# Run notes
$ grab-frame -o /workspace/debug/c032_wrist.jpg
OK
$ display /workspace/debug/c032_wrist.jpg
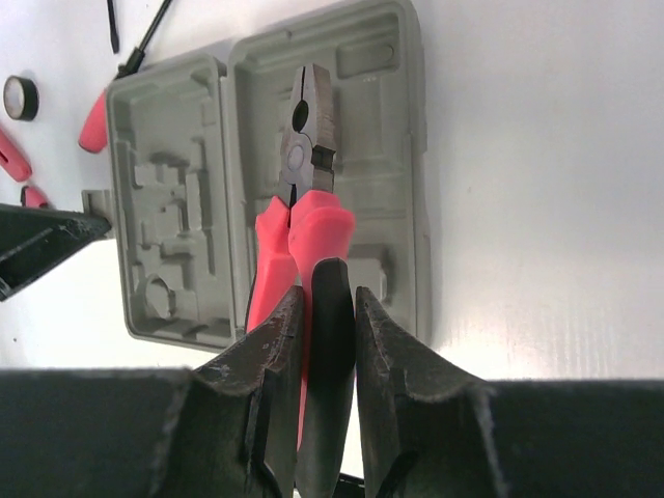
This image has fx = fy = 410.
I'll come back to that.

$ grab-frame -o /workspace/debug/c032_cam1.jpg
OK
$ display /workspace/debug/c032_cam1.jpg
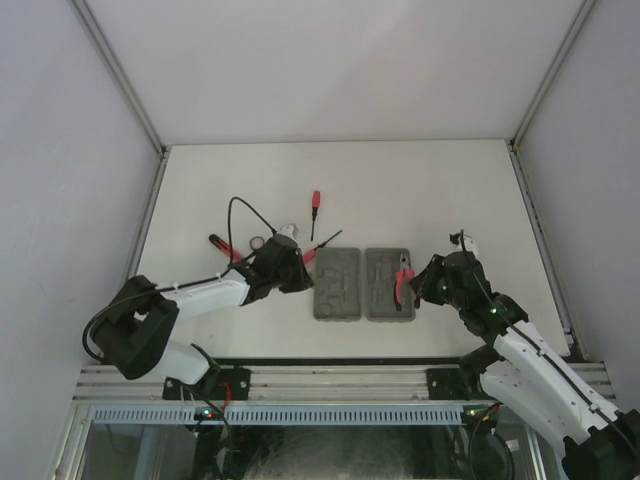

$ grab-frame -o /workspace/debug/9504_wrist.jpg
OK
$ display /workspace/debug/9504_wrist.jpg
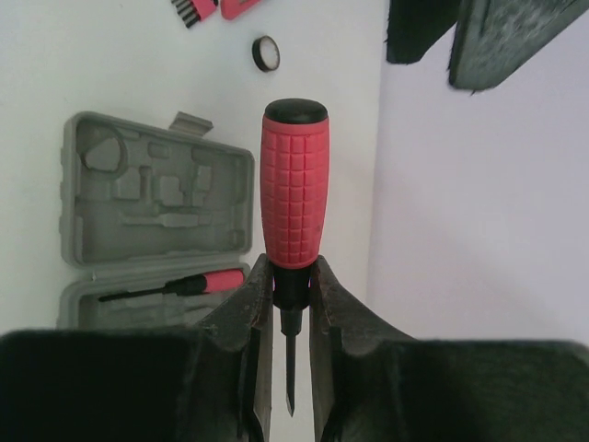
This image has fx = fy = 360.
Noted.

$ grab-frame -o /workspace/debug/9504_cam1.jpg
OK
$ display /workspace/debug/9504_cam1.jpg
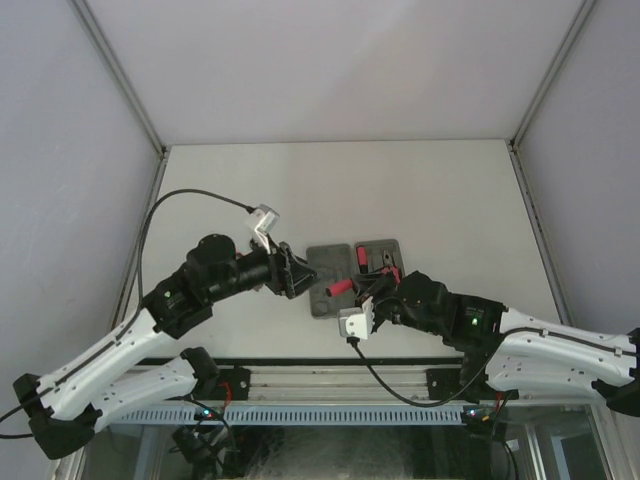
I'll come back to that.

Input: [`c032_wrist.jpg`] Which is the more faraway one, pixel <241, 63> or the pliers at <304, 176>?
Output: I'd go with pixel <241, 63>.
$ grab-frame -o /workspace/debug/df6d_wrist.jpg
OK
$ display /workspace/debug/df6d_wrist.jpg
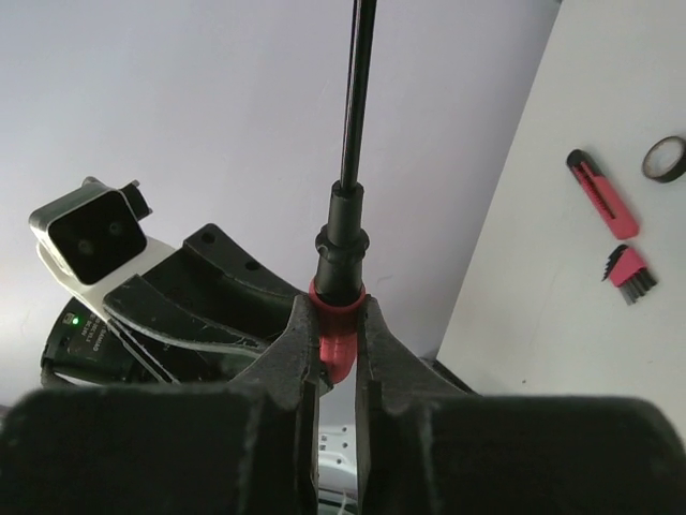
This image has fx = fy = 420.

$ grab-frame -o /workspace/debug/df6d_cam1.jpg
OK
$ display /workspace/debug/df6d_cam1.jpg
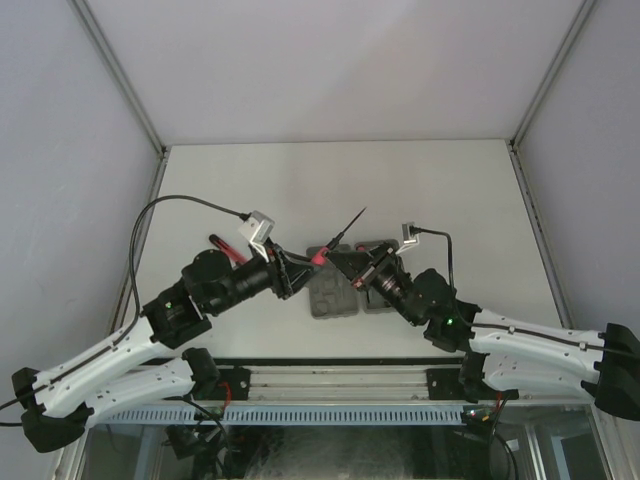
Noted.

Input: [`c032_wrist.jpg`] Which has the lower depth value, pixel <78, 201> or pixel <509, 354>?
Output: The nearer one is pixel <509, 354>.
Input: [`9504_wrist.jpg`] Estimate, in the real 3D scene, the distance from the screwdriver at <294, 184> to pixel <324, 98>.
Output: Around 0.530m.
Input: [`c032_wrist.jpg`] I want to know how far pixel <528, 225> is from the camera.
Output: 0.202m, roughly.
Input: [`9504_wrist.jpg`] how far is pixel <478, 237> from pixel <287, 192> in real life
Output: Looks like 0.644m.
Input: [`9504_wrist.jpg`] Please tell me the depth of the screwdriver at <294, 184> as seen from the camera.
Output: That's 0.108m.
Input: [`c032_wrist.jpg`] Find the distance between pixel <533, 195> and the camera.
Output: About 0.199m.
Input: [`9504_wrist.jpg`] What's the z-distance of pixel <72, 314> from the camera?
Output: Maybe 0.262m.
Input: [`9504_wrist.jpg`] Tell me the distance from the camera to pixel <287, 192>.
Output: Pixel <287, 192> sits about 0.109m away.
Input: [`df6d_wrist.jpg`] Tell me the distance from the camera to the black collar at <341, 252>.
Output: It's 0.122m away.
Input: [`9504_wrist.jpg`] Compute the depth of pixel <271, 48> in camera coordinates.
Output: Pixel <271, 48> sits about 0.471m away.
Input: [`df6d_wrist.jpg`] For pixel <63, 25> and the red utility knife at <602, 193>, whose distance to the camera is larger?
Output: Pixel <63, 25> is deeper.
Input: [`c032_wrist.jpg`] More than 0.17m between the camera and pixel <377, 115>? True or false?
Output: true
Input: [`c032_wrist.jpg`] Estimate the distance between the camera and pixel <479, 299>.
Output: Maybe 0.217m.
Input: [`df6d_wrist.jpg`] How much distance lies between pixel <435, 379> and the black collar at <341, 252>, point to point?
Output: Around 0.052m.
